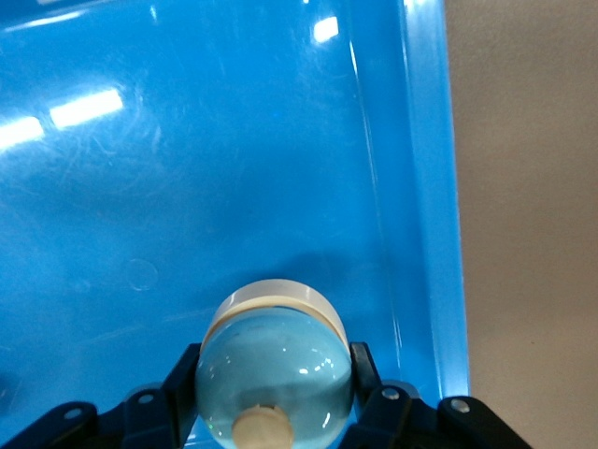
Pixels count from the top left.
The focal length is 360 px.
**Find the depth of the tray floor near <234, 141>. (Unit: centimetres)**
14.8

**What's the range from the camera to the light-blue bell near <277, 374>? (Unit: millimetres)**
118

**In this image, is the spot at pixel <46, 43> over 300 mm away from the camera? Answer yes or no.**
No

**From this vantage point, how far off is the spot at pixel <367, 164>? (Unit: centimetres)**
15.1

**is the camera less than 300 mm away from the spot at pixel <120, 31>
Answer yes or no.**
Yes

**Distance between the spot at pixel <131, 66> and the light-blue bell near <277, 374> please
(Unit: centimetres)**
12.6

